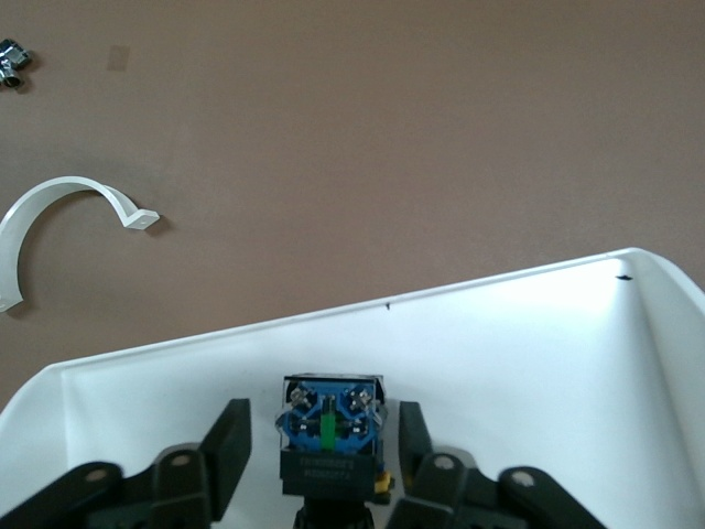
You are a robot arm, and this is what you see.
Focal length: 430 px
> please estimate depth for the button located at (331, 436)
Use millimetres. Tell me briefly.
The camera is 144 mm from the button located at (331, 436).
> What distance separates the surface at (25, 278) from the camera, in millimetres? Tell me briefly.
Roughly 450 mm.
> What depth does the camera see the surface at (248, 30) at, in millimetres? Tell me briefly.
Its depth is about 446 mm.
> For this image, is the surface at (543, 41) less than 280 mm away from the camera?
No.
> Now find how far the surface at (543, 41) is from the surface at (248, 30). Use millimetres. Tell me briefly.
About 296 mm.
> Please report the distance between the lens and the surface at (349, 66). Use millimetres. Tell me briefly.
The surface at (349, 66) sits about 423 mm away.
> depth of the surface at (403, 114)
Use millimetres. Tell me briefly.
The depth is 408 mm.
